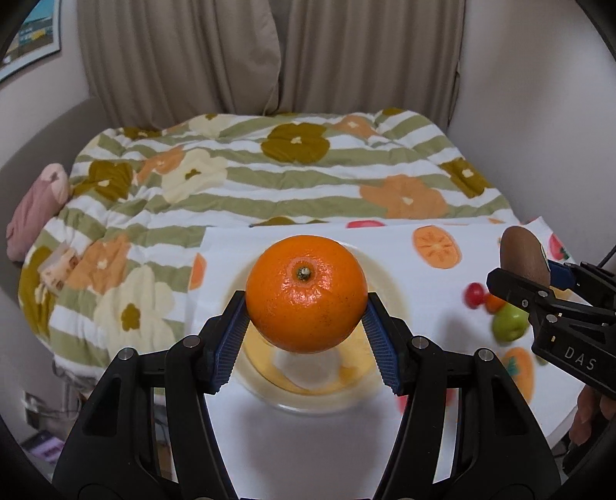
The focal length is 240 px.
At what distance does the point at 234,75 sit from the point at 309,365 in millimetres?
1161

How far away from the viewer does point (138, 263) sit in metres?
0.516

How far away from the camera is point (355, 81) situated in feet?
3.415

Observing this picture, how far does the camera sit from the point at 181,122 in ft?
3.630

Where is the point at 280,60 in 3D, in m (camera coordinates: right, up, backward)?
(-0.109, 0.747, -0.802)

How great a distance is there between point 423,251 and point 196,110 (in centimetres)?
124.9

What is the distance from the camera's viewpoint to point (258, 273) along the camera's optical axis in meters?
0.102

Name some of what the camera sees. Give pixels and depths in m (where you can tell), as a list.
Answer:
- striped floral quilt (269, 184): 0.717 m
- green apple (510, 327)

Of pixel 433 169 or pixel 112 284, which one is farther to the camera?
pixel 433 169

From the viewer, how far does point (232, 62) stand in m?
0.835

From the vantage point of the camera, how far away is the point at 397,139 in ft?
3.151

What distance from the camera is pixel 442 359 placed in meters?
0.060

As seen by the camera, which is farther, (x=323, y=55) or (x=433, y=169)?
(x=323, y=55)

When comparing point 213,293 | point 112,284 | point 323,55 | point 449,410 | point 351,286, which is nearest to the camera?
point 351,286

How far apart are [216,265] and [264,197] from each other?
16.47 inches

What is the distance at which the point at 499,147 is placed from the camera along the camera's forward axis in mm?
795

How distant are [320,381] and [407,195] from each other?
625 mm

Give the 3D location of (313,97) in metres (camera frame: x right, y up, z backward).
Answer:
(0.039, 0.721, -1.091)
